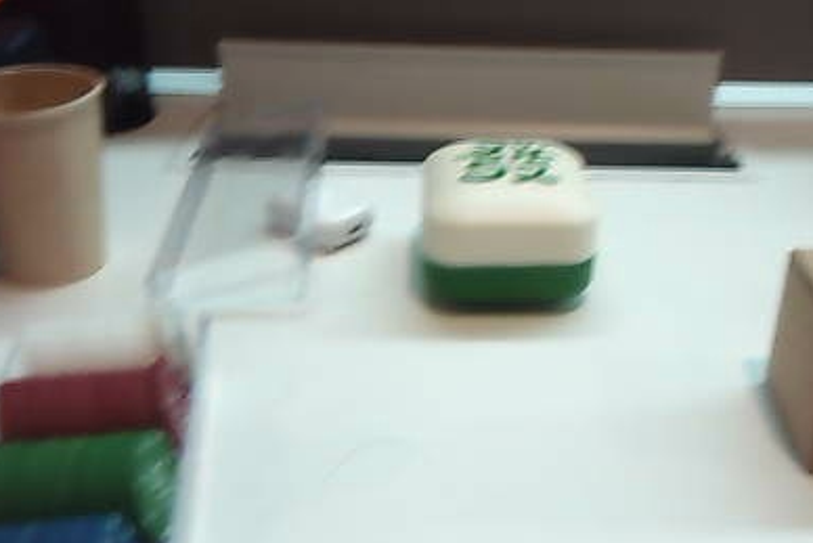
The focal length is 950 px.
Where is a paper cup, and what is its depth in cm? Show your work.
Pixel: (26, 122)
Edges: (17, 68), (17, 279)
Apparent size = 279 - 68 = 211 px
Real size ≈ 10.8 cm
Distance = focal length * real size / apparent size = 950 * 10.8 / 211 = 48.6 cm
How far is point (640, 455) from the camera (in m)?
0.382
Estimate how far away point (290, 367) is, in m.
0.430
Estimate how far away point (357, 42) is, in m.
0.729
